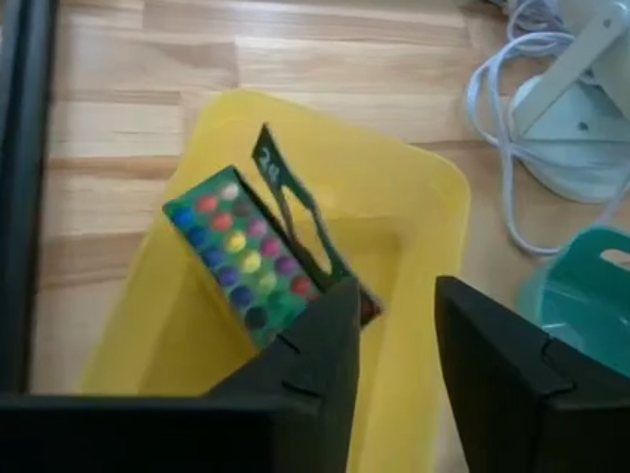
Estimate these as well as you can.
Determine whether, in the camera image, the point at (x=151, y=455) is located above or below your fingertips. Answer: Below.
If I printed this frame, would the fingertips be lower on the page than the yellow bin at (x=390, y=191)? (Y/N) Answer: Y.
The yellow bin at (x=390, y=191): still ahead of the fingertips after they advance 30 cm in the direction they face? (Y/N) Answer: N.
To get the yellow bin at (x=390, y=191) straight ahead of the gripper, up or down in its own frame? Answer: Down.
